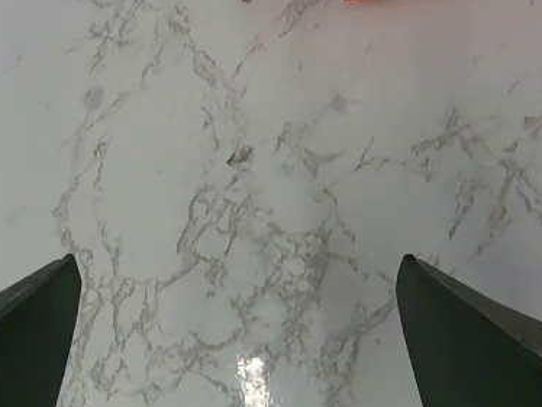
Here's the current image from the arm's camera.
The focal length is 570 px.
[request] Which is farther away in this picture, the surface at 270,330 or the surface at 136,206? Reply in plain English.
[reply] Looks like the surface at 136,206.
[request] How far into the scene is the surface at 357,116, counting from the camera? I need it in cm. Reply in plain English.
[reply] About 24.5 cm.
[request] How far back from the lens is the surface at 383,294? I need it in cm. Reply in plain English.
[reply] Looks like 22.5 cm.
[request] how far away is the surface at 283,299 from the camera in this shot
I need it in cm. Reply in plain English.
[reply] Depth: 23.8 cm.
